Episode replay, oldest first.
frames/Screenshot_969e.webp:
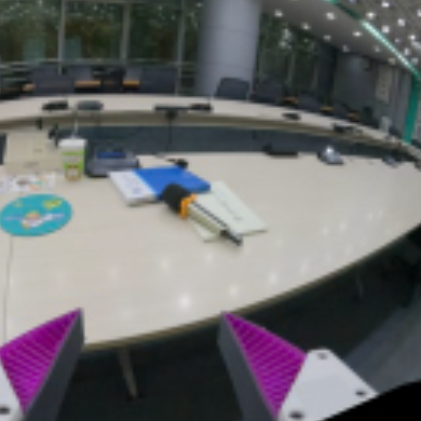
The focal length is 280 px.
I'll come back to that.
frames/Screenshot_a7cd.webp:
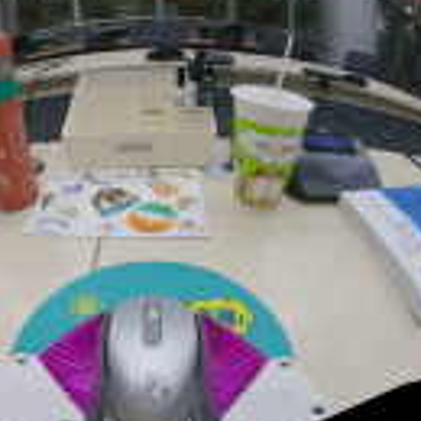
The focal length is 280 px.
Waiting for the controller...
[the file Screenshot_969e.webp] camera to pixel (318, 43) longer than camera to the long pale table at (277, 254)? Yes
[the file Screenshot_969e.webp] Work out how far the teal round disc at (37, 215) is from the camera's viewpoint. Its depth is about 0.66 m.
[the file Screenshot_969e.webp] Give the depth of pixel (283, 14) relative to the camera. Somewhere near 6.00 m.
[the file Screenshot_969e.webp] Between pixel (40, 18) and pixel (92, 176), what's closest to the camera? Pixel (92, 176) is closer.
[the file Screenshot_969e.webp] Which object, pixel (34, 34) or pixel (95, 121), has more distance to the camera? Pixel (34, 34) is the more distant one.
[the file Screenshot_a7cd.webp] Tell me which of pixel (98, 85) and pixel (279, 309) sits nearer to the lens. That would be pixel (279, 309).
